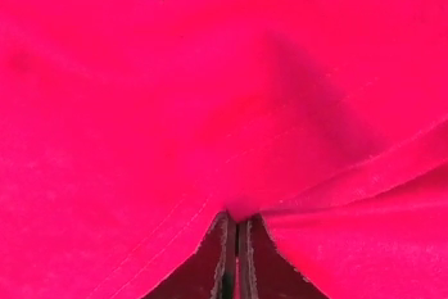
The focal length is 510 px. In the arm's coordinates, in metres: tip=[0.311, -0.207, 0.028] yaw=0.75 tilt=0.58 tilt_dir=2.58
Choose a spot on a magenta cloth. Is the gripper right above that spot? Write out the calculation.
Magenta cloth: at (91, 50)
Spot straight below the gripper: (237, 224)
Offset right in the image ~ -0.039 m
Offset up in the image ~ 0.051 m
Image right, in the arm's axes = (cos(yaw), sin(yaw)) = (cos(0.75), sin(0.75)) = (0.732, 0.682)
Image up, in the arm's axes = (-sin(yaw), cos(yaw)) = (-0.682, 0.732)
Move = offset right * image right + offset up * image up = -0.039 * (0.732, 0.682) + 0.051 * (-0.682, 0.732) = (-0.063, 0.011) m
New position = tip + move = (0.311, -0.207) + (-0.063, 0.011) = (0.248, -0.196) m
Distance to move = sqrt((-0.063)**2 + 0.011**2) = 0.064 m
Lined up (within 0.02 m)? 0.064 >= 0.02, so no
